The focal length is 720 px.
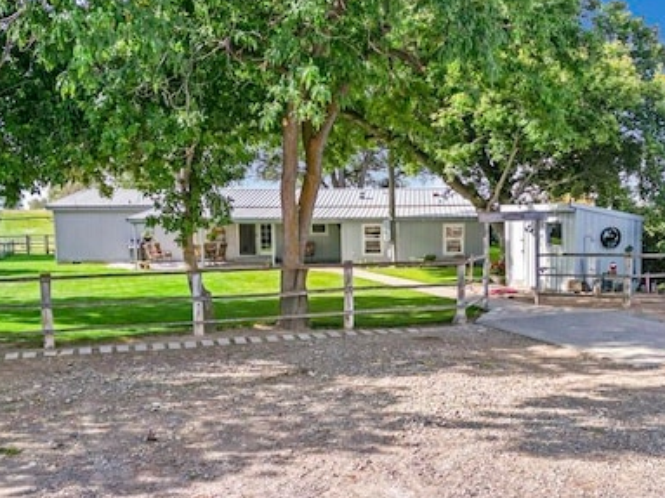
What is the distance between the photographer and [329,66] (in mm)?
8480

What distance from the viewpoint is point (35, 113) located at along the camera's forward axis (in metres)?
9.60

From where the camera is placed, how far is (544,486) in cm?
409

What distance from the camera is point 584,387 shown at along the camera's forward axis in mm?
6549

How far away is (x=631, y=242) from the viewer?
676 inches

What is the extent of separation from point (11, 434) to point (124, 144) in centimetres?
444

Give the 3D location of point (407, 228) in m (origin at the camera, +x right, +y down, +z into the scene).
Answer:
(2.92, -0.79, 27.88)

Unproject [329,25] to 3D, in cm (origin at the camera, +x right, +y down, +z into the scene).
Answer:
(-3, -255, 841)

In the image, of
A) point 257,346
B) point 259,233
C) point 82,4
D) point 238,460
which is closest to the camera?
point 238,460

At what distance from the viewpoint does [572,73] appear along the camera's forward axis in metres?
10.4

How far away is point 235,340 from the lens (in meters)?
9.48

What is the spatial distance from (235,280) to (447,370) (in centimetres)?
1308

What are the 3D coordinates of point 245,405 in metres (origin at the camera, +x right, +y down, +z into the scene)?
(-0.75, 1.35, 6.19)

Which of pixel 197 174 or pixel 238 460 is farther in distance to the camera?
pixel 197 174

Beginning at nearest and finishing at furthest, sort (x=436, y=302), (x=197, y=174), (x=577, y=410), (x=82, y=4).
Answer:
(x=577, y=410), (x=82, y=4), (x=197, y=174), (x=436, y=302)

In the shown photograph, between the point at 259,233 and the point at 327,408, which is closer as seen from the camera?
the point at 327,408

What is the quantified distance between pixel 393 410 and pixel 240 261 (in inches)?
871

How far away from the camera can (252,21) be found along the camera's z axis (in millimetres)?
8572

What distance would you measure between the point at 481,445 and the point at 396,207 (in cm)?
2390

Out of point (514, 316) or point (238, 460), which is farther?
point (514, 316)

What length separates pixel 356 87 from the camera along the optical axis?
9.51m

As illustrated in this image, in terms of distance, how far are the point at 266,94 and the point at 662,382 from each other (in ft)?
19.9

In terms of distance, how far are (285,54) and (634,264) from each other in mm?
12283
